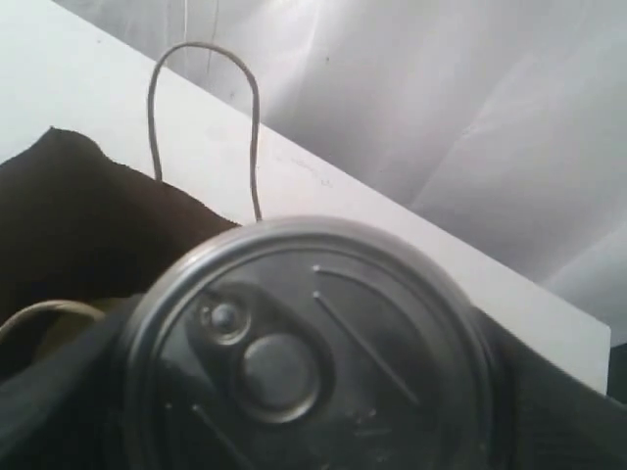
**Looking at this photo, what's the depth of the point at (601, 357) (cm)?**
62 cm

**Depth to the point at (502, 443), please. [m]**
0.10 m

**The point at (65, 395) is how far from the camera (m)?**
0.08 m

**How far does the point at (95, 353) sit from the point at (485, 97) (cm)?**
61 cm

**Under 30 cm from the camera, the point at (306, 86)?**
no

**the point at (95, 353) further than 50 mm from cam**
yes

